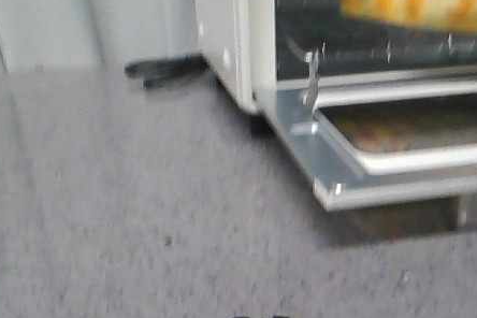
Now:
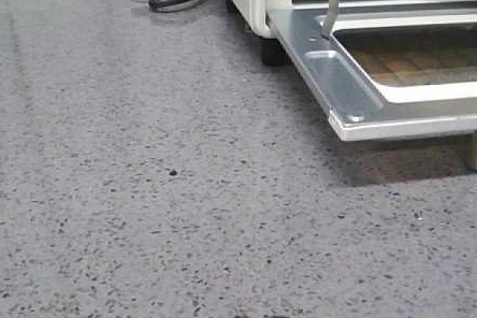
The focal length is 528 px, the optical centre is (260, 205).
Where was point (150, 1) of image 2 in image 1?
[145, 79]
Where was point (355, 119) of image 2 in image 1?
[337, 188]
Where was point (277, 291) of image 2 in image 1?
out of view
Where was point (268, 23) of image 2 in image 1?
[254, 102]
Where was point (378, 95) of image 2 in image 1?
[360, 161]
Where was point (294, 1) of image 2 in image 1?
[278, 79]
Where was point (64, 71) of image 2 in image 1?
[64, 148]
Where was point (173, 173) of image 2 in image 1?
[168, 241]
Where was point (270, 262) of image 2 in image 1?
out of view
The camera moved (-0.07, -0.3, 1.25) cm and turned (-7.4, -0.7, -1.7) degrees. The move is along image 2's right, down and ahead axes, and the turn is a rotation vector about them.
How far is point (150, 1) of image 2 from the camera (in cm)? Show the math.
In image 1: (145, 79)
Lens distortion: small
With the camera's turn undone = (145, 79) rotated by (7.4, 0.7, 1.7) degrees = (152, 1)
Shift in x = 152 - 150 = 2 px, too small to triangulate
Estimated depth ~ 49.2 cm
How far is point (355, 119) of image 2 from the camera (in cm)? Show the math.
In image 1: (337, 188)
Lens distortion: small
With the camera's turn undone = (337, 188) rotated by (7.4, 0.7, 1.7) degrees = (346, 121)
Shift in x = 346 - 355 = -9 px, too small to triangulate
Estimated depth ~ 23.3 cm
